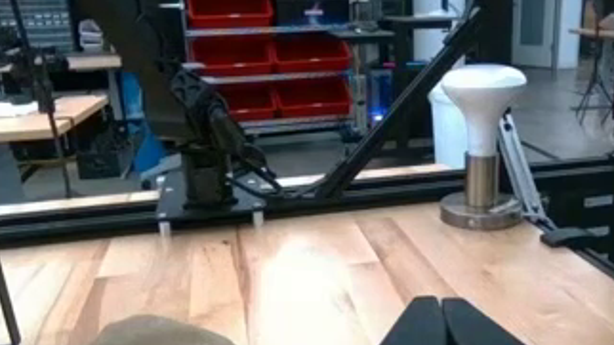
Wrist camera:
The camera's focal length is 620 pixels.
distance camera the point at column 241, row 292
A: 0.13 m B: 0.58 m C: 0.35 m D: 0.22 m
B
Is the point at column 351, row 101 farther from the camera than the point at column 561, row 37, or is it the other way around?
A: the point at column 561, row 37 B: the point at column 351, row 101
A
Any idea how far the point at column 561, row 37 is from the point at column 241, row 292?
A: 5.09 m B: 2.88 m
A
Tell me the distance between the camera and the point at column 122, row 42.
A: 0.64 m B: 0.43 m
A
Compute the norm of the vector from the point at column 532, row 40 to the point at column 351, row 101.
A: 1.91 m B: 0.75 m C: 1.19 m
A
